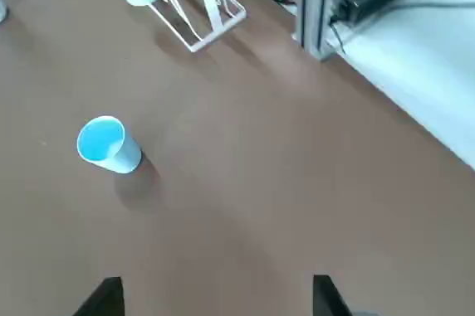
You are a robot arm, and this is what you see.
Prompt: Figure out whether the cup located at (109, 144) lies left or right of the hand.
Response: left

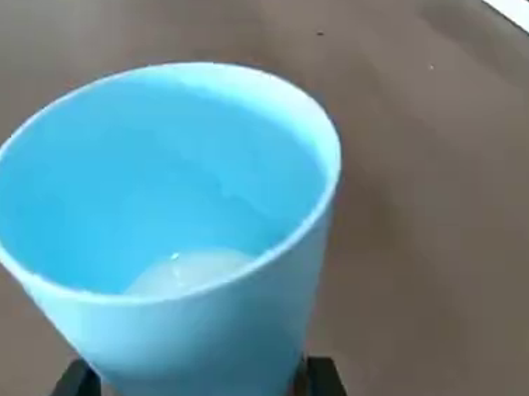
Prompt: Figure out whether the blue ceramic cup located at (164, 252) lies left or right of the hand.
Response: left

